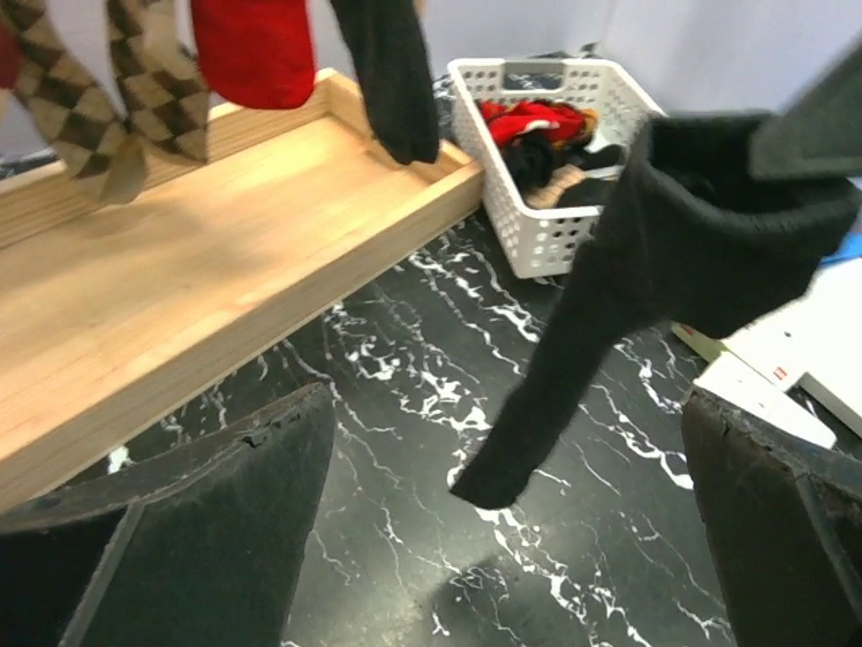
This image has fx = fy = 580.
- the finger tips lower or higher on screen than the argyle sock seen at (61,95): lower
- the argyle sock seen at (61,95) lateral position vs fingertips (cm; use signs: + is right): -32
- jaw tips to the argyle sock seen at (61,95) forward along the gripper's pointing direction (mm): 304
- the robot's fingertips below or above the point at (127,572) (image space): above
